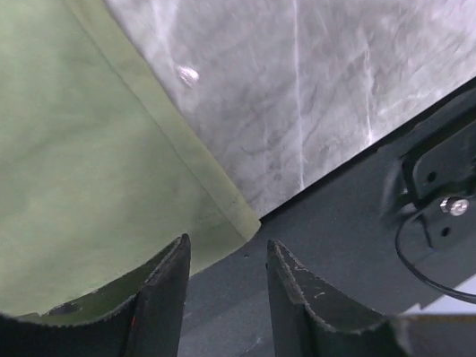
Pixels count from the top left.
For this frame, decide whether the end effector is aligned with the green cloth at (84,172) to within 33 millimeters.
No.

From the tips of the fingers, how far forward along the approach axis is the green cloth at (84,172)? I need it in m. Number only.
0.016

